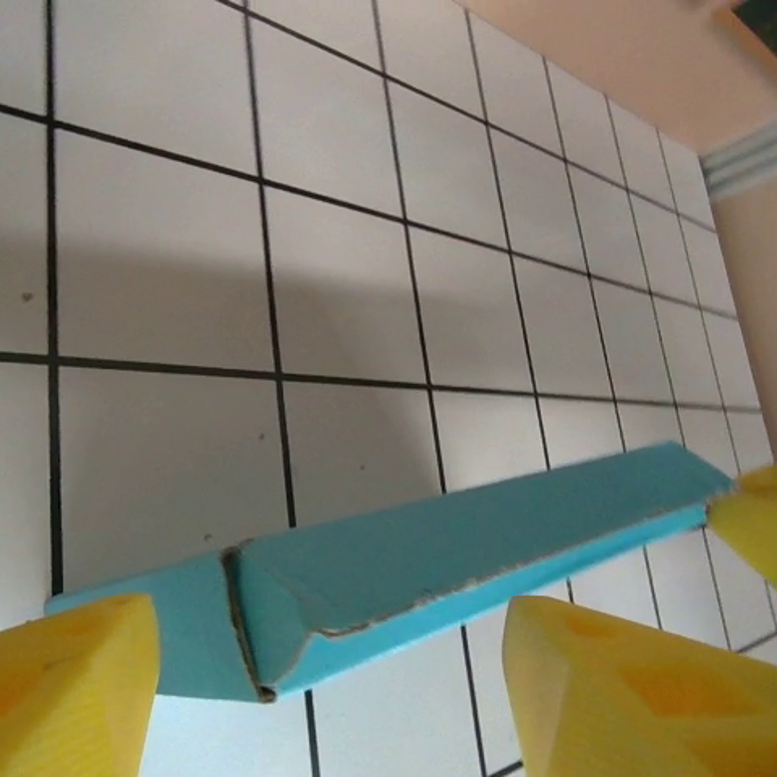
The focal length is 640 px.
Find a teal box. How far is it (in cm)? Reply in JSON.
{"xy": [277, 614], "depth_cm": 11.0}
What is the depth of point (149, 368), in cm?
25.8
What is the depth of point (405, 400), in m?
0.34
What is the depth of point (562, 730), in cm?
7.2
